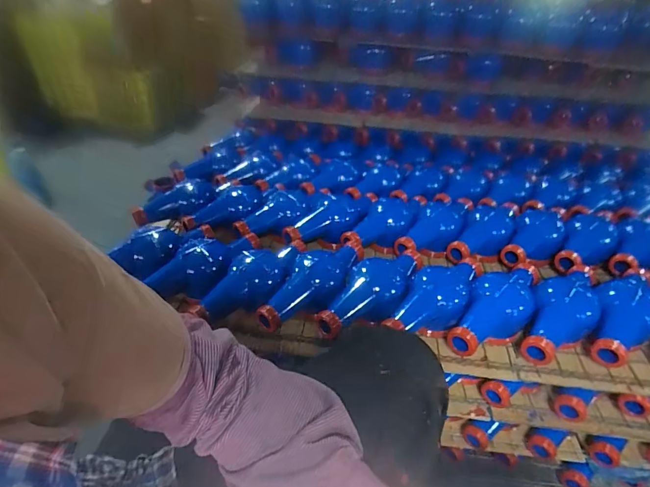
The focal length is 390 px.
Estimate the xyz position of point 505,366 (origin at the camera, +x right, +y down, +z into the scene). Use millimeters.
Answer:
(260, 177, 555)

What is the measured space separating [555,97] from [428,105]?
0.970ft

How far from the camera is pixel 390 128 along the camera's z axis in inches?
42.42

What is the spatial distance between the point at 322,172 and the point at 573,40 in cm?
63.3

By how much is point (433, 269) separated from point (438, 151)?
1.657ft

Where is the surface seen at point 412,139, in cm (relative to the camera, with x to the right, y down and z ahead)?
(23.8, -28.1, 104.1)

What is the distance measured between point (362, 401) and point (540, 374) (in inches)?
13.61

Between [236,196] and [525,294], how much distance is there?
1.738 ft

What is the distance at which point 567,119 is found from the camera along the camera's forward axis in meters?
0.98

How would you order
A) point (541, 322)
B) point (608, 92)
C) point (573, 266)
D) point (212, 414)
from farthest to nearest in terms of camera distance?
point (608, 92) > point (573, 266) > point (541, 322) > point (212, 414)

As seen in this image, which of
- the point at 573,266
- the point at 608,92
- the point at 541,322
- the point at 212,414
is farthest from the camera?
the point at 608,92

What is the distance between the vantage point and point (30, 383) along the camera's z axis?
0.507 feet

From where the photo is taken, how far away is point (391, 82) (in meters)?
1.00

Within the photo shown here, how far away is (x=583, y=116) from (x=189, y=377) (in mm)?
1107

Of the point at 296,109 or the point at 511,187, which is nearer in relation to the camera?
the point at 511,187

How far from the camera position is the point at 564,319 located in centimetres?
54.6

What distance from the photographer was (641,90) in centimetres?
96.5

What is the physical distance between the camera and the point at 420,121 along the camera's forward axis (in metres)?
1.05

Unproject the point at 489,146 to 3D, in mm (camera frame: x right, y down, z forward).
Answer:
(435, -258, 1020)

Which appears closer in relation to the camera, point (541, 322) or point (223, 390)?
point (223, 390)

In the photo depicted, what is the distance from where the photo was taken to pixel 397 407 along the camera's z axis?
1.109ft

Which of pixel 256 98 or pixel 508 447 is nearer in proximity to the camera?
pixel 508 447

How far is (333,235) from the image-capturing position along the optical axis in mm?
743
